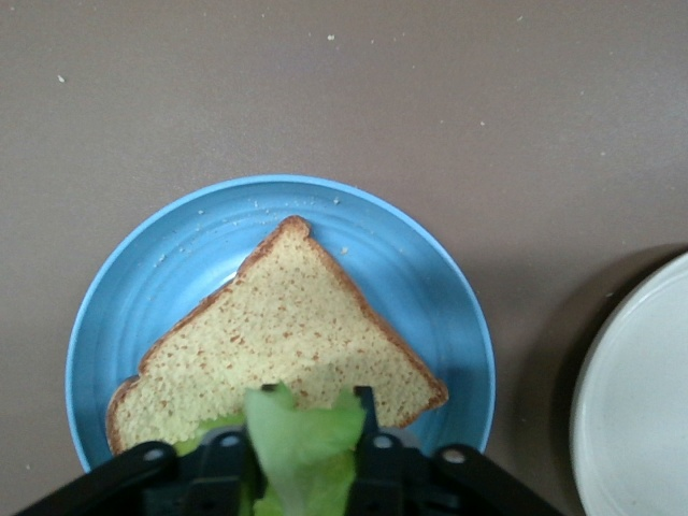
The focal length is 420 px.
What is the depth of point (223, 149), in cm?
21.2
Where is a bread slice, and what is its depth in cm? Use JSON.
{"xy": [282, 333], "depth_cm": 19.6}
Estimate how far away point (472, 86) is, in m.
0.21
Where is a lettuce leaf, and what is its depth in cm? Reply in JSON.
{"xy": [303, 430], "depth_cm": 12.5}
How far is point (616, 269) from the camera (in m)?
0.22
